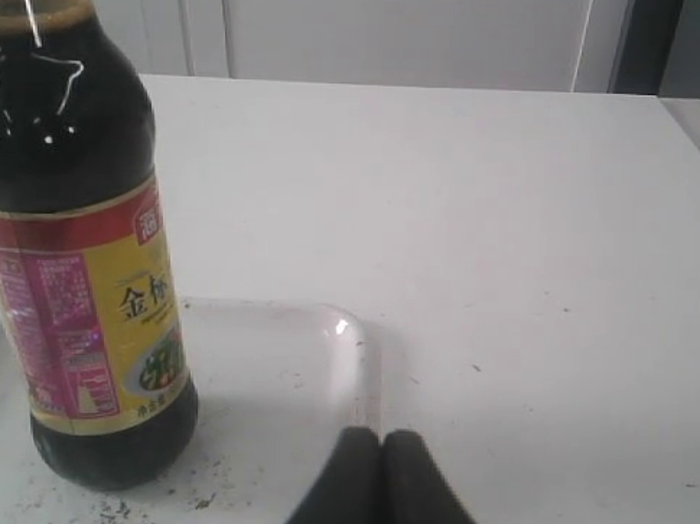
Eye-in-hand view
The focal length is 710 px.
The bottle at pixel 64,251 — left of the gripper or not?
yes
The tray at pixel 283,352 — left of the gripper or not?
yes
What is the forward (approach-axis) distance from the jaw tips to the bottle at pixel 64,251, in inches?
5 inches
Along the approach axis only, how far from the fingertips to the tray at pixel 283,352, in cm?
24 centimetres
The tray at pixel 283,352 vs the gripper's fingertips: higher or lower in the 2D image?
higher
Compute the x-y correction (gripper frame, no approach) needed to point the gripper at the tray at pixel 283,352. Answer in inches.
2 inches left / 3 inches down
